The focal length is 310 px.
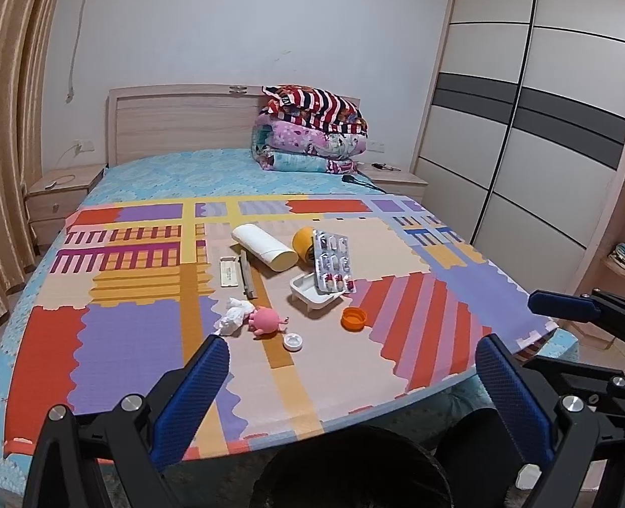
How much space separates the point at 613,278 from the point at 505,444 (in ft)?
5.787

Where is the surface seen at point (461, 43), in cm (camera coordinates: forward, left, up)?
(182.2, -111.7, 169.0)

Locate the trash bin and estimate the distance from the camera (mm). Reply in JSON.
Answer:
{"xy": [351, 491], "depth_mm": 391}

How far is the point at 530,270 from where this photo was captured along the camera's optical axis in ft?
5.156

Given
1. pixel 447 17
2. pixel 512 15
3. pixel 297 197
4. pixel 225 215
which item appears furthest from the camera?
pixel 447 17

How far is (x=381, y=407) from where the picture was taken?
273 millimetres

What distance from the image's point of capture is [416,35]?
190.1cm

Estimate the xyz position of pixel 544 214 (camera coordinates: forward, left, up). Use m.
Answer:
(1.450, -1.371, 0.240)

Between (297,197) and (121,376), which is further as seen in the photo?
(297,197)

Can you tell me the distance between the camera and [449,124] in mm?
2101

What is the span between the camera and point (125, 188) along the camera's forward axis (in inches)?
51.87

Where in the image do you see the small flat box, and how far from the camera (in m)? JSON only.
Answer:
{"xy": [230, 271], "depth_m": 0.423}

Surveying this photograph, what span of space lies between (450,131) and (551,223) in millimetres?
1099

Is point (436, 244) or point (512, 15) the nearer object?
point (436, 244)

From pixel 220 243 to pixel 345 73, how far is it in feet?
6.546

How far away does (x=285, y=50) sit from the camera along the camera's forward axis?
1.753 metres

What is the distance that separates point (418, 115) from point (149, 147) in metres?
2.107

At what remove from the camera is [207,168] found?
1649 millimetres

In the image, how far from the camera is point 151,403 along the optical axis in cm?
7.8
